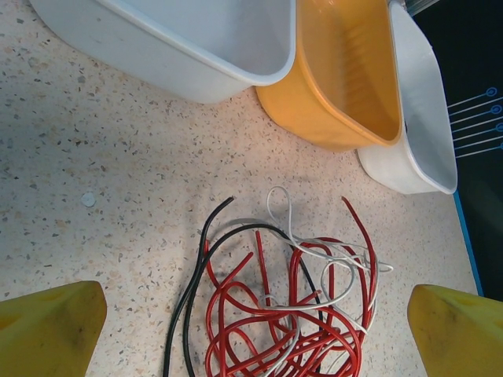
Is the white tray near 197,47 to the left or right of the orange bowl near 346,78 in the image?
left

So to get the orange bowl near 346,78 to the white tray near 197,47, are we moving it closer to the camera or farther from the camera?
closer

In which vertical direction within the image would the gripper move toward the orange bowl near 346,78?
up

